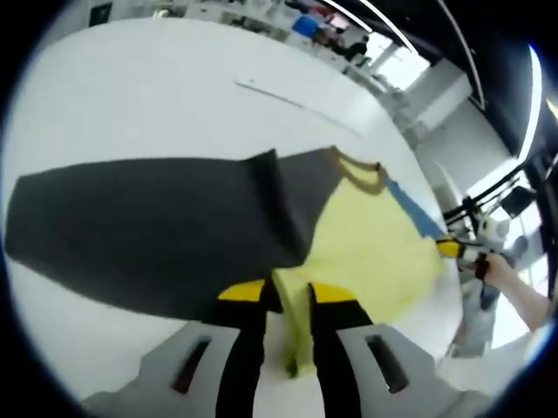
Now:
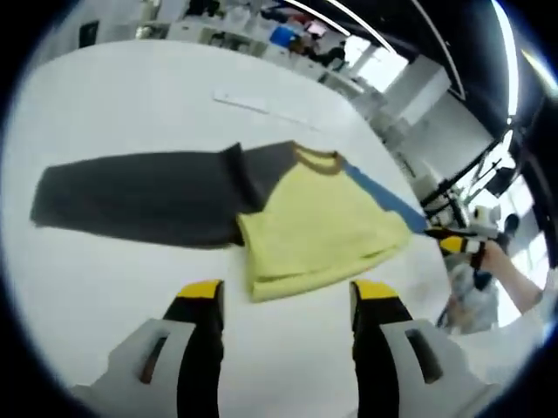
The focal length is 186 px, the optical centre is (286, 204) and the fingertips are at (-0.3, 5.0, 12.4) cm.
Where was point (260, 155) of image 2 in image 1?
[299, 166]
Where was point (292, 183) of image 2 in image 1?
[339, 204]
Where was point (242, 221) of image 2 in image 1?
[280, 278]
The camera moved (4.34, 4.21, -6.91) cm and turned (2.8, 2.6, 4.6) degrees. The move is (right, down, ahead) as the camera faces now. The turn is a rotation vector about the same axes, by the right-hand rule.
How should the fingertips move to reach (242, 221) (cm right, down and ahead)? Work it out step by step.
Match in image 1: (280, 278)
Lens distortion: small
Without the rotation = (280, 278) rotated by (-2.8, -2.6, -4.6) degrees = (278, 289)
Shift in y = 289 − 221 = 68 px
Pixels from centre = 289 − 204 = 85 px
Depth = (focal length × move down − pixels from centre × move ahead) / shift = (186 × 4.21 − 85 × (-6.91)) / 68 = (783.06 − (-587.35)) / 68 = 1370.41 / 68 = 20.2 cm
Right of the camera = (x − centre x) × depth / focal length = (242 − 286) × 20.2 / 186 = -4.8 cm
Down from the camera = (y − centre y) × depth / focal length = (221 − 204) × 20.2 / 186 = 1.8 cm
Offset = (right, down, depth) − fingertips = (-4.8, 1.8, 20.2) − (-0.3, 5.0, 12.4) = (-4.5, -3.2, 7.8) cm
Is that point where the fingertips would close? no
